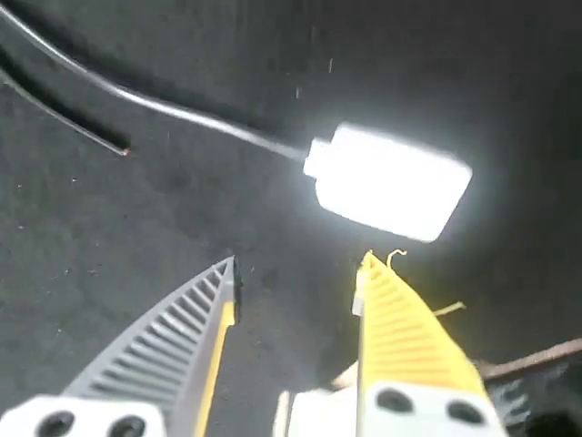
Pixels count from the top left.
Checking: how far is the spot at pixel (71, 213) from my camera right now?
0.168m.

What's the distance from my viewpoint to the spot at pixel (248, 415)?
0.221m.

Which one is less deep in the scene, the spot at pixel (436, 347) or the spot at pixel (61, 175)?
The spot at pixel (436, 347).

